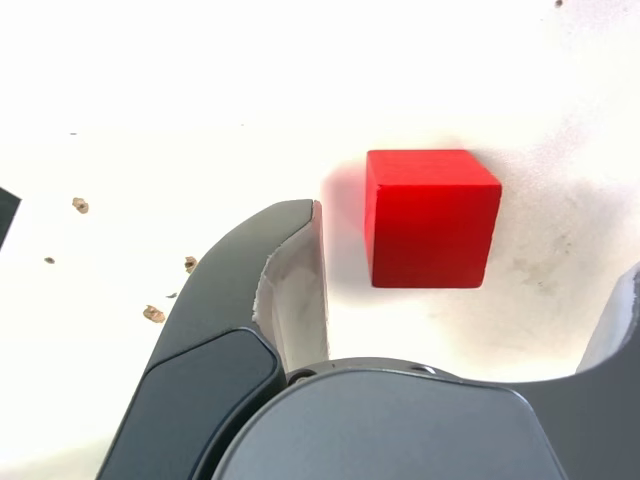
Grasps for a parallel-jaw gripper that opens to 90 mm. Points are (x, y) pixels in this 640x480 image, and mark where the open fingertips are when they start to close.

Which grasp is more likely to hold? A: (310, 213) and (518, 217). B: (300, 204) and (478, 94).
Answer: A

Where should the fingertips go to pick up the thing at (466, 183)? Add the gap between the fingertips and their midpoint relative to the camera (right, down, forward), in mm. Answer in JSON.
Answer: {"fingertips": [[397, 292], [439, 91]], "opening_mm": 87, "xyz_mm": [40, -14, 158]}

